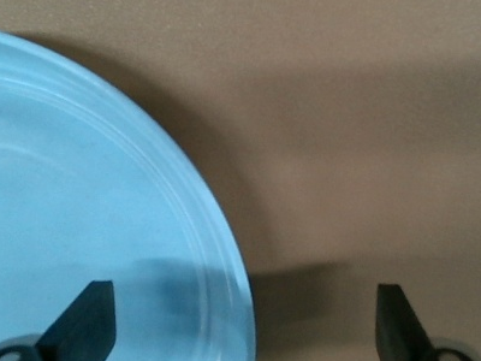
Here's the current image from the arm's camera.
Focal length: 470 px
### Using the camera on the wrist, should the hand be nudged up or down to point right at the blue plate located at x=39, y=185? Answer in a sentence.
Shift up, then it points at the blue plate.

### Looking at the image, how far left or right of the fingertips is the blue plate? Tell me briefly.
For the blue plate: 7.3 centimetres left.

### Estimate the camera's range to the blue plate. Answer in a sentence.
It's roughly 16.0 centimetres from the lens.

